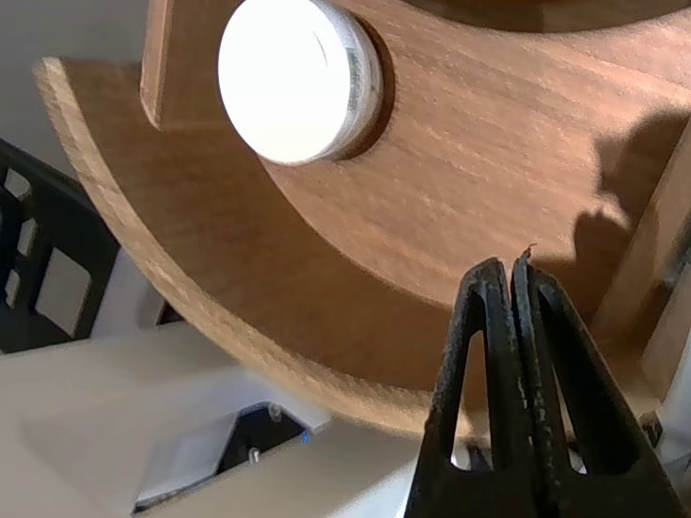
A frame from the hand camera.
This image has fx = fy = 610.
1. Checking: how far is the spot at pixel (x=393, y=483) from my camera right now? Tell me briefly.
About 31.0 centimeters from the camera.
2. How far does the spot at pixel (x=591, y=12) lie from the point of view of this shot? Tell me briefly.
The depth is 26.5 centimeters.
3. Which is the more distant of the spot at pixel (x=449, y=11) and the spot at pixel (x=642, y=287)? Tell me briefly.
That would be the spot at pixel (x=449, y=11).
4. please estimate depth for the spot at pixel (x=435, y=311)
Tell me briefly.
Roughly 33.5 centimeters.
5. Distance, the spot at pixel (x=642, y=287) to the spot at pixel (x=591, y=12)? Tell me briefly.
My estimate is 13.2 centimeters.
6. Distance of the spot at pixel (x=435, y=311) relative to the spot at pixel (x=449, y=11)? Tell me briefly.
Around 15.6 centimeters.
